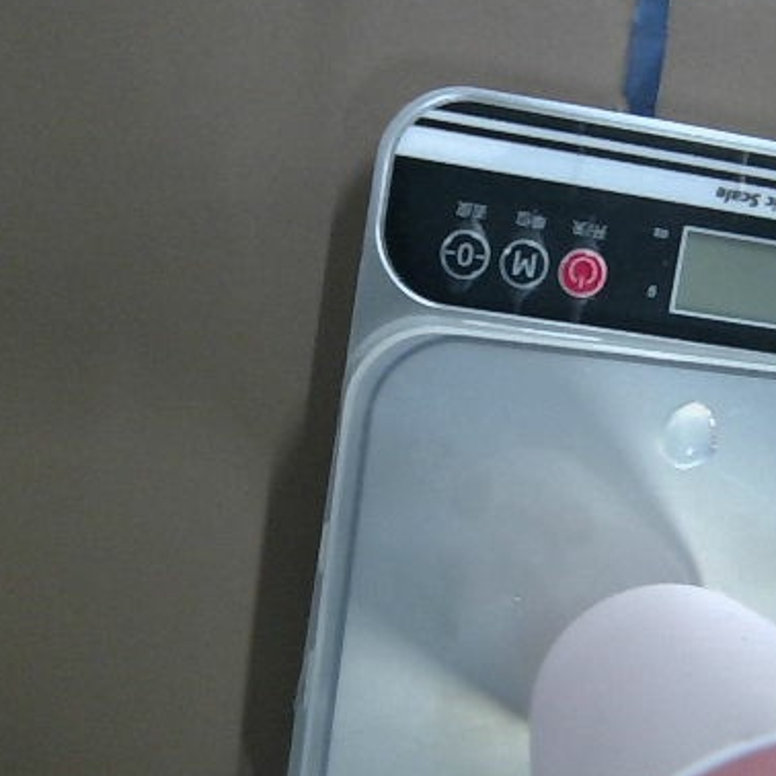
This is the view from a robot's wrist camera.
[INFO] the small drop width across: 0.5 in.
